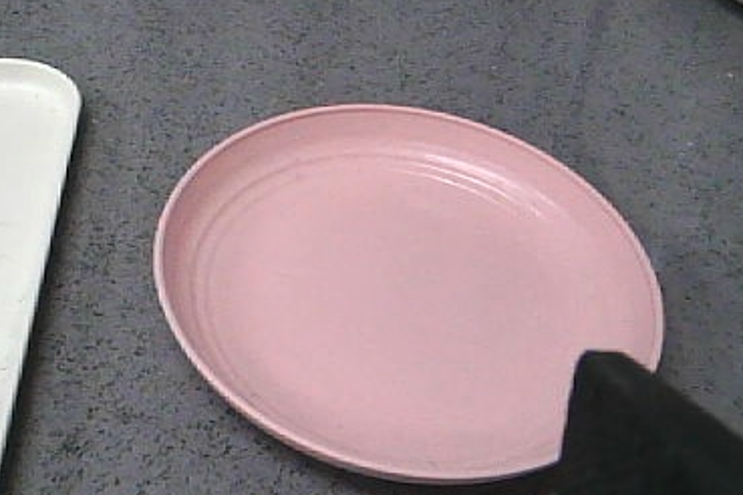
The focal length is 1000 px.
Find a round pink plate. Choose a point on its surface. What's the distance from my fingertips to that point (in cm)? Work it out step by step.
Where the fingertips would meet: pixel (276, 424), depth ≈ 12.0 cm
Round pink plate: pixel (389, 278), depth ≈ 41.1 cm
Ahead = object depth - fingertip depth = 41.1 - 12.0 = 29.1 cm
Right of the fingertips ≈ 4.7 cm
Down from the fingertips ≈ 1.3 cm
Straight-line distance = √(ahead² + right² + down²) = √(29.1² + 4.7² + 1.3²) = 29.5 cm
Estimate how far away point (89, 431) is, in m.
0.354
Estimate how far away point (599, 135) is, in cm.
51.0
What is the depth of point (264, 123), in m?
0.449
